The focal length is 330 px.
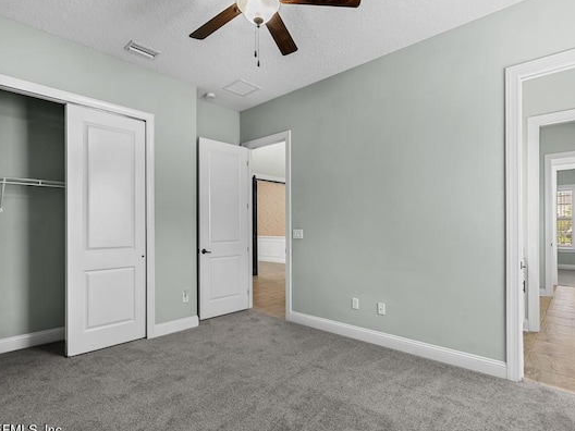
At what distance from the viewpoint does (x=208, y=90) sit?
4.16 meters

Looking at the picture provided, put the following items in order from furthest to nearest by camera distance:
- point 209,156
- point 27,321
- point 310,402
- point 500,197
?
point 209,156 > point 27,321 > point 500,197 > point 310,402

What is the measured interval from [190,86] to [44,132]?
1616 mm

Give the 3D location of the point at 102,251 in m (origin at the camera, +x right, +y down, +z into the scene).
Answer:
(-1.80, 0.36, 3.20)

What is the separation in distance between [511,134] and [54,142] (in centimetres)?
429

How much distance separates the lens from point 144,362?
2858 millimetres

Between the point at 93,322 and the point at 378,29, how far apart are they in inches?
147

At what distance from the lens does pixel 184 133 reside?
3934 mm

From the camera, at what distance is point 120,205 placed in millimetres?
3347

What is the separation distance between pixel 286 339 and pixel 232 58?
2946mm

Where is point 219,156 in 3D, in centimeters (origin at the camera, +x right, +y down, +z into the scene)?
(-91, -79, 439)

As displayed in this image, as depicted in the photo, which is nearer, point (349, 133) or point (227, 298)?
point (349, 133)

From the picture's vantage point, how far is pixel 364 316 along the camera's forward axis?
11.2 ft

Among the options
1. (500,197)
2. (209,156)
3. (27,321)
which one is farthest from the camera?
(209,156)

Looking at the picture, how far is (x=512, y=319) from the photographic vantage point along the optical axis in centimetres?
254

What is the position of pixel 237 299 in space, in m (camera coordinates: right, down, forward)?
(-0.69, 1.17, 4.54)

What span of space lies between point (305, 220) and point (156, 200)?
1.72 metres

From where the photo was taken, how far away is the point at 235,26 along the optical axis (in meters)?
2.81

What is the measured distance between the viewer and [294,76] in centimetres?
375

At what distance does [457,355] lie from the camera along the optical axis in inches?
110

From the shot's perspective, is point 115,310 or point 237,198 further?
point 237,198

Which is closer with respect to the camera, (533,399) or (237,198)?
(533,399)

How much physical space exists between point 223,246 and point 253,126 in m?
1.74
